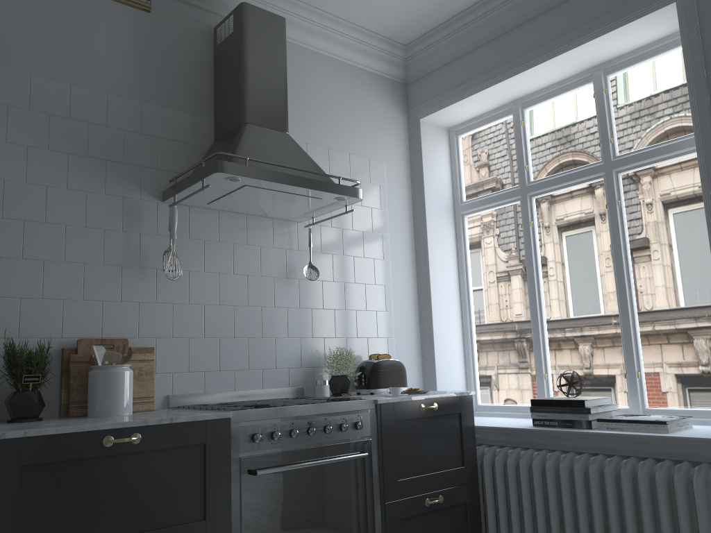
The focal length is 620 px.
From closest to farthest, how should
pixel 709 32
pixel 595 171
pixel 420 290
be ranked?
pixel 709 32 → pixel 595 171 → pixel 420 290

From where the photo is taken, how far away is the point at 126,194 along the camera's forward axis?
2.94 m

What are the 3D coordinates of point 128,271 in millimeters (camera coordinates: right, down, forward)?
(-1063, 21, 2888)

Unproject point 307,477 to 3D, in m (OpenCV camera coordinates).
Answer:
(-0.20, 0.90, 2.63)

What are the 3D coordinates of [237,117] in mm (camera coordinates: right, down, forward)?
(-594, -752, 3108)

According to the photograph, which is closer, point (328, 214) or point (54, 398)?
point (54, 398)

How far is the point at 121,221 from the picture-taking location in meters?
2.90

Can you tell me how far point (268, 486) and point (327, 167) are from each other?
6.49 feet

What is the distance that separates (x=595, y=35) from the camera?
10.8ft

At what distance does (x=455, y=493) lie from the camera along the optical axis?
318cm

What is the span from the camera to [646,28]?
126 inches

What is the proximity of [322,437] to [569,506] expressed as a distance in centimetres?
126

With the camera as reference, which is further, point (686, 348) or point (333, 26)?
point (333, 26)

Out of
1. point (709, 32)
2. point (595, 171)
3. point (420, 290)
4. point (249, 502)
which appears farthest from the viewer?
point (420, 290)

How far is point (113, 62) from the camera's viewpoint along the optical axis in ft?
9.84

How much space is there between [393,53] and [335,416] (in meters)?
2.57

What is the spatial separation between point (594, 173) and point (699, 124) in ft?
2.50

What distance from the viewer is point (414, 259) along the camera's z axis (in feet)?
13.6

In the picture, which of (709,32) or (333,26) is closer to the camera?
(709,32)

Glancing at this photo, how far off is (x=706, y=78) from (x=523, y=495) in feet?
7.20

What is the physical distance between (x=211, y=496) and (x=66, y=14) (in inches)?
89.5

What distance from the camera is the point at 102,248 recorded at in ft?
9.27

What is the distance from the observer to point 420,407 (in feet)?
10.2
